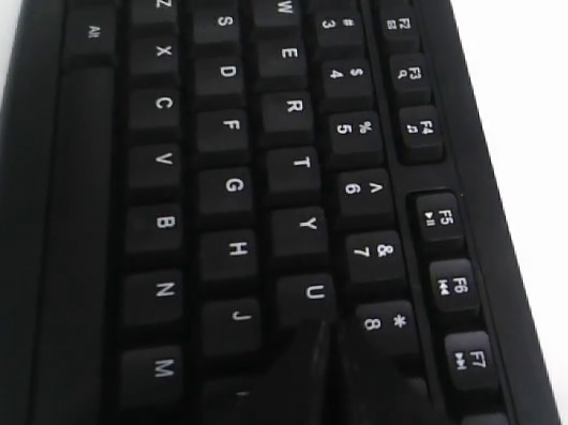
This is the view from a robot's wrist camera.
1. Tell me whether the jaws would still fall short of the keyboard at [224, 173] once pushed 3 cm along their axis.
Yes.
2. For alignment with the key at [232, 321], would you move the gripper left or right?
left
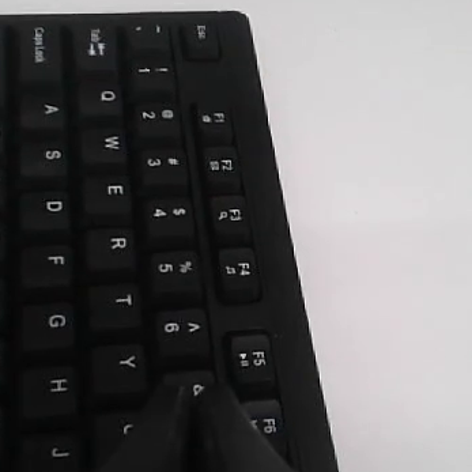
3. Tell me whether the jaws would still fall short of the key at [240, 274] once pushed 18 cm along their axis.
No.
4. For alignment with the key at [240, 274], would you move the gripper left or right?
right
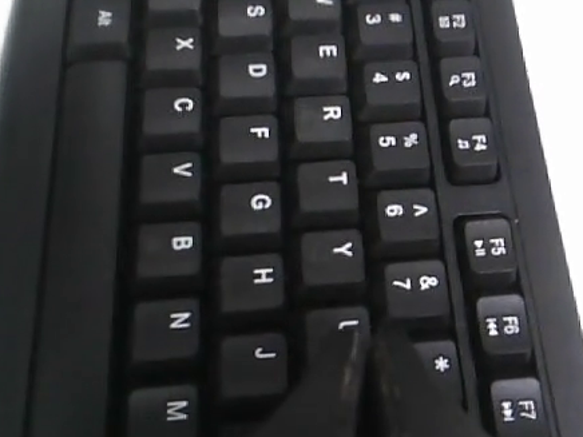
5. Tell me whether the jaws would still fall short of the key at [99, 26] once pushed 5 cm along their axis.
Yes.
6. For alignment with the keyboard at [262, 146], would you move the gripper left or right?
left
